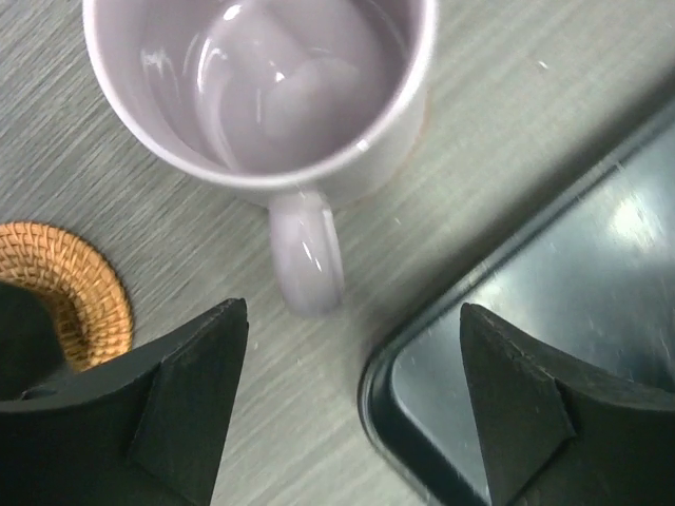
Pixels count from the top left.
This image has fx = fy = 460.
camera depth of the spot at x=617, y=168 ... 20.2 centimetres
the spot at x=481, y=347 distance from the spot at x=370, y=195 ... 10.8 centimetres
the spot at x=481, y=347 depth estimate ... 12.1 centimetres
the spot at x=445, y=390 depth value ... 22.1 centimetres
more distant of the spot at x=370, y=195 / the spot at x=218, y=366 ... the spot at x=370, y=195
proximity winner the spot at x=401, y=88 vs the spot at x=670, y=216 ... the spot at x=401, y=88
